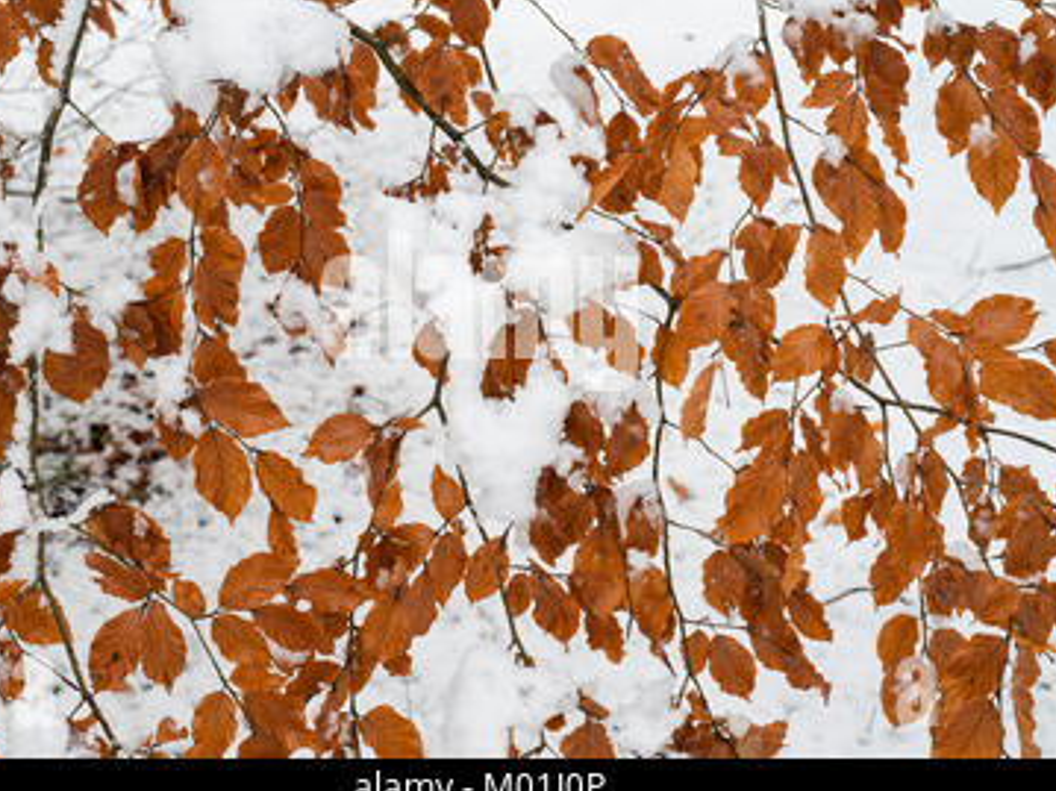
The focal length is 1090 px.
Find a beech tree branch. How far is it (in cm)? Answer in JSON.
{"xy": [425, 104], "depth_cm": 87.2}
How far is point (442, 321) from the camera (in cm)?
71.1
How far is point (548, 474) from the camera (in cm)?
76.7
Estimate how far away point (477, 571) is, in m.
0.790
